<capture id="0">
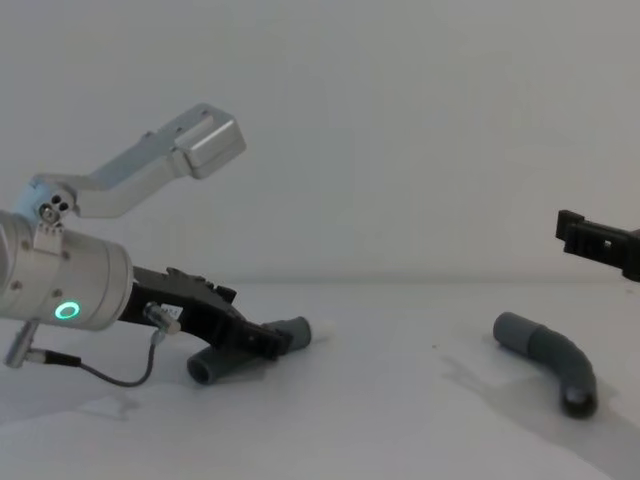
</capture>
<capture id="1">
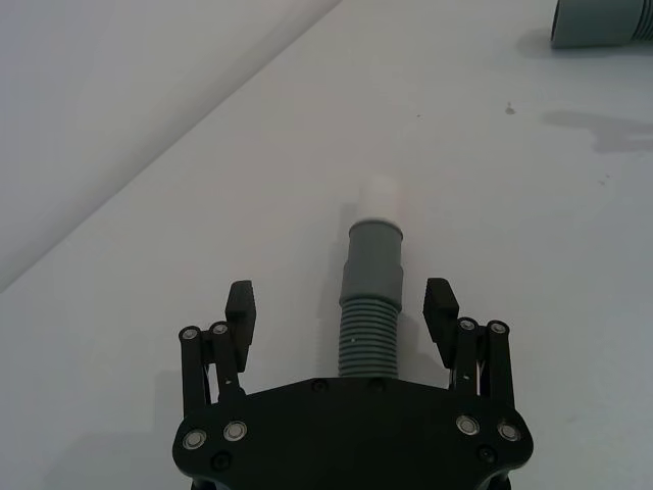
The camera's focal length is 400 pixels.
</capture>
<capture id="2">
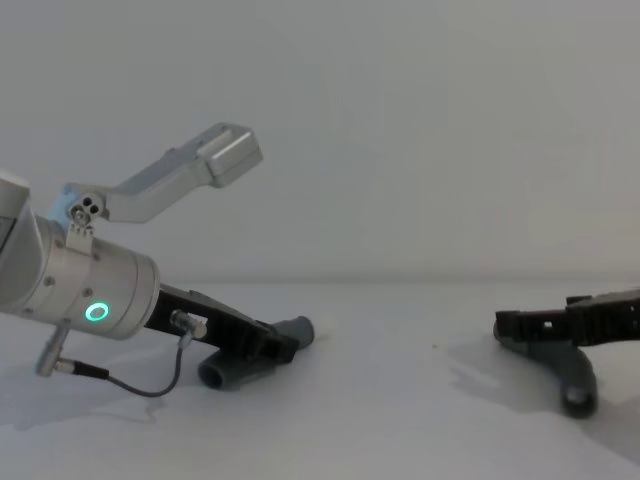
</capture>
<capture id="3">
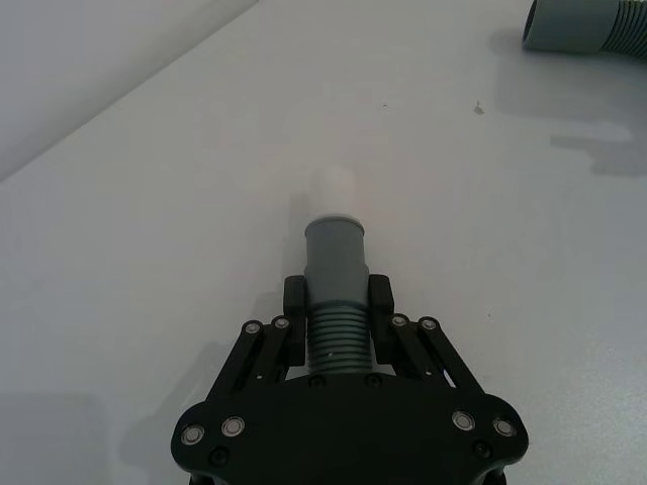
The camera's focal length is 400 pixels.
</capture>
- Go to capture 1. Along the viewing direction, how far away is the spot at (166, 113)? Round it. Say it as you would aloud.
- Thirty centimetres.
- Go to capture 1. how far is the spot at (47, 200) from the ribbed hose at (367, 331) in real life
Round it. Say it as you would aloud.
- Twenty-three centimetres.
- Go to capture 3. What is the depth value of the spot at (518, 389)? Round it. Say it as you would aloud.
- Fifteen centimetres.
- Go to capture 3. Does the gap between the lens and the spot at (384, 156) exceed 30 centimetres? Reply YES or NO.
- NO.
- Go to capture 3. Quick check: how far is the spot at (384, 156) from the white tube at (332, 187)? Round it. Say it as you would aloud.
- Four centimetres.
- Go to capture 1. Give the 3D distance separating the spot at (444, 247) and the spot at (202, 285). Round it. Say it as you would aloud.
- Twelve centimetres.
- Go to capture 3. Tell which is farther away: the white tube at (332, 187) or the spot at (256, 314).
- The white tube at (332, 187).
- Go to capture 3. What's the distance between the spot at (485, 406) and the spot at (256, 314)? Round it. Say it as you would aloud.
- Ten centimetres.
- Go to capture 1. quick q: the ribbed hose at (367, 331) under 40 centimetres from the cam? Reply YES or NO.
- YES.
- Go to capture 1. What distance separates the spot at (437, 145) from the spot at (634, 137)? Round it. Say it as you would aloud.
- Ten centimetres.
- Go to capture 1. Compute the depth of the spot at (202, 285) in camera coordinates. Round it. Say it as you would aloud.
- Twenty-one centimetres.
